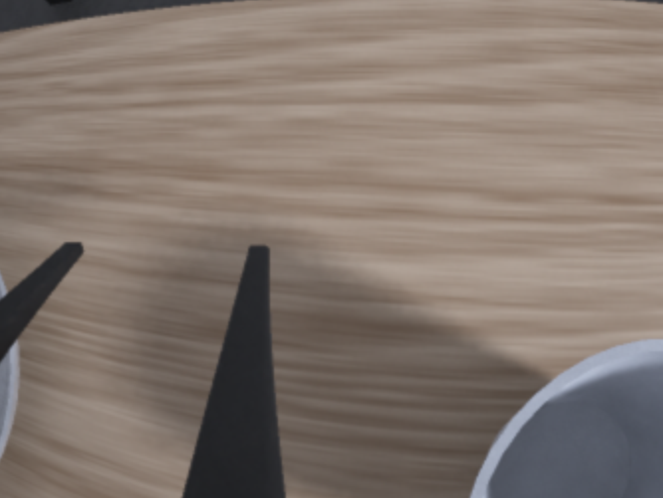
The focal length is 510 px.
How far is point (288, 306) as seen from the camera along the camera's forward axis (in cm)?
21.9

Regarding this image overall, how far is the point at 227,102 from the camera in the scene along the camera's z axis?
10.00 inches

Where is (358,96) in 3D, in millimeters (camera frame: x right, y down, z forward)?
(13, -74, 241)

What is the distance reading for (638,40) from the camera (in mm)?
220

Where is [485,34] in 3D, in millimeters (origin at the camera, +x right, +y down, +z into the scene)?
(80, -107, 237)

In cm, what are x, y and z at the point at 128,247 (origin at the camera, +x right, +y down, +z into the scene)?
(-10.0, 0.1, 24.1)

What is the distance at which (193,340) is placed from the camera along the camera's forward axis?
22.2 centimetres

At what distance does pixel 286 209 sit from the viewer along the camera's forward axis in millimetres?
232

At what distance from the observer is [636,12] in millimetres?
224

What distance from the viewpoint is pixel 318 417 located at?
0.670 ft

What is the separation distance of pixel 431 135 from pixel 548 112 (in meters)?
0.06

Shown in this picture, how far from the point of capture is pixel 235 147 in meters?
0.24

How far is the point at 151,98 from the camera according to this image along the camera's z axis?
0.27 meters
